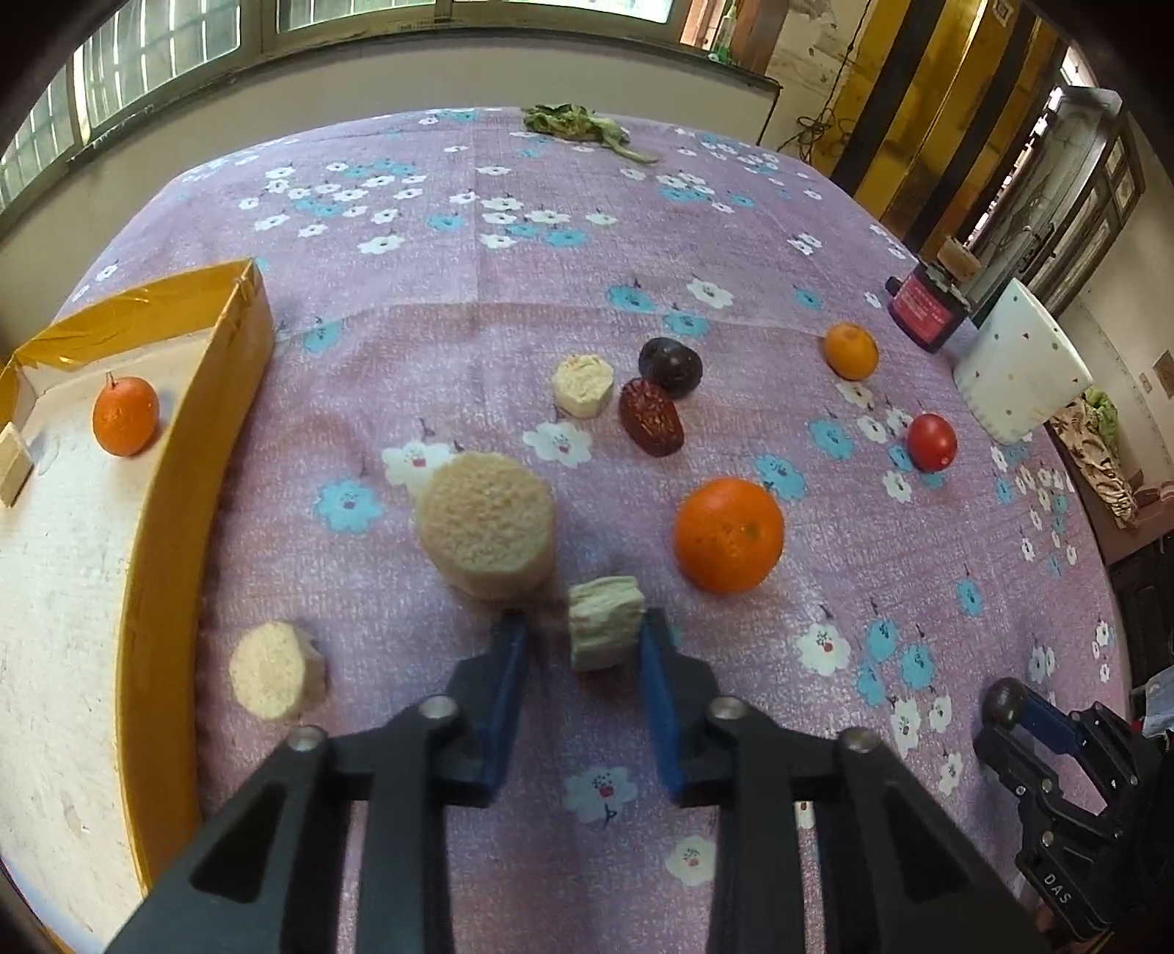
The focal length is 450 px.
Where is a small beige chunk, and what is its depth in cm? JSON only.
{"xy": [606, 621], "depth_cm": 11.3}
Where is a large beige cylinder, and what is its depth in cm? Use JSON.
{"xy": [486, 525], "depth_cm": 11.2}
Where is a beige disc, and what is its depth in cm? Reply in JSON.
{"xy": [276, 670], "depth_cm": 9.5}
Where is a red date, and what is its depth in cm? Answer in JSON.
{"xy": [650, 417], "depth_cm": 15.4}
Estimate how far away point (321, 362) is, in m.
0.16
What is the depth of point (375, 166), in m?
0.26
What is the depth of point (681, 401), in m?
0.18
